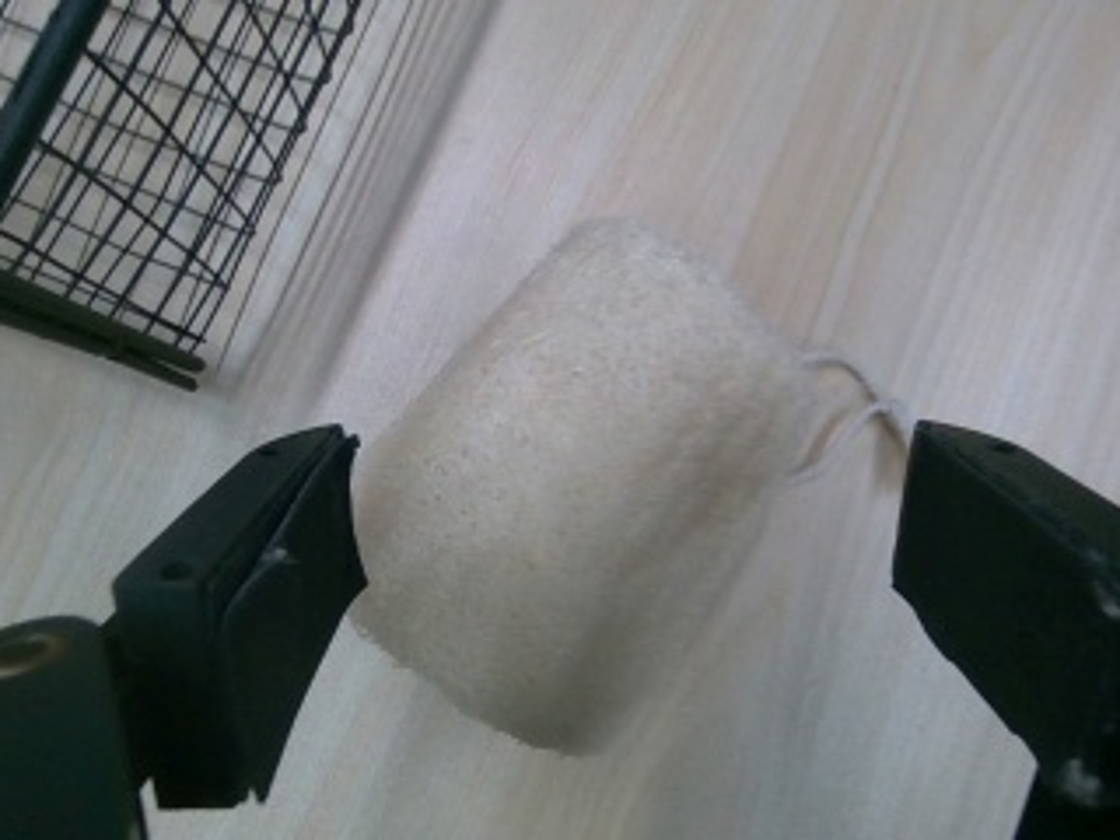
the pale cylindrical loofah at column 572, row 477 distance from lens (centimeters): 11
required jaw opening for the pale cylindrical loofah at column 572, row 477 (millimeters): 76
